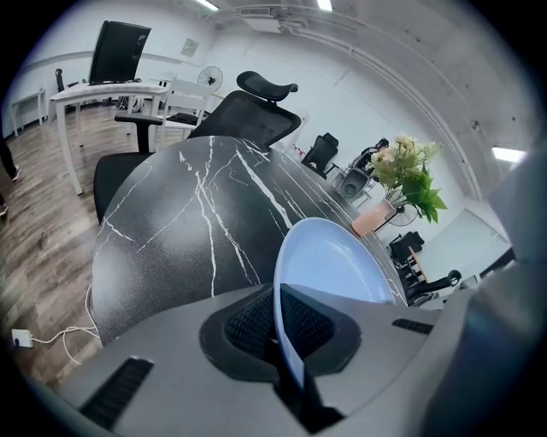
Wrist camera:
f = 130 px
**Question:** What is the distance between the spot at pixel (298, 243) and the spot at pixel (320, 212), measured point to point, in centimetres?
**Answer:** 17.8

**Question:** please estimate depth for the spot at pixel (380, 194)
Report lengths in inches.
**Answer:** 86.2

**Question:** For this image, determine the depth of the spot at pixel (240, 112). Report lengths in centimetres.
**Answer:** 57.4

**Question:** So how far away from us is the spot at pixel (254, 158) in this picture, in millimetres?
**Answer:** 316

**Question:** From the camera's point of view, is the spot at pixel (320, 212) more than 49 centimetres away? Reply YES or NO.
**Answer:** NO

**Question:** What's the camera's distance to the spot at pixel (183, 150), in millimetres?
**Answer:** 186

